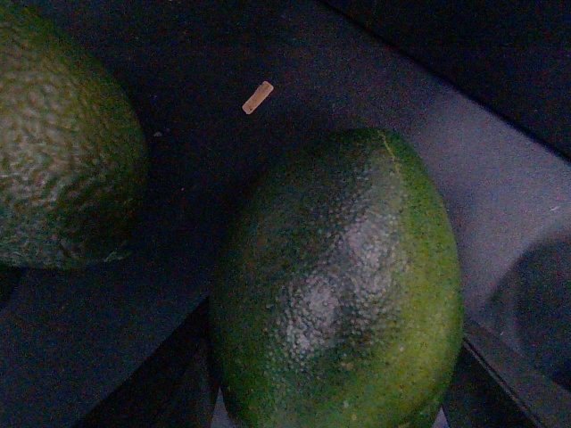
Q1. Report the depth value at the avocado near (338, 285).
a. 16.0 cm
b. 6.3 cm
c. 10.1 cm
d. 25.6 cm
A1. b

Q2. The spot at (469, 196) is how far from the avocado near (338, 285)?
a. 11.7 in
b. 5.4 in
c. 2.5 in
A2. c

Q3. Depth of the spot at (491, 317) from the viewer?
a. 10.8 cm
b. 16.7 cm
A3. a

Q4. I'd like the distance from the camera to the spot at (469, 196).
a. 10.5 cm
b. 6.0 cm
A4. a

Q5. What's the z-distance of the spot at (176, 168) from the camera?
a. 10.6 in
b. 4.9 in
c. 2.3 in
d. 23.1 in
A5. b

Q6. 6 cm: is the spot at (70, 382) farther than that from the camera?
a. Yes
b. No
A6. a

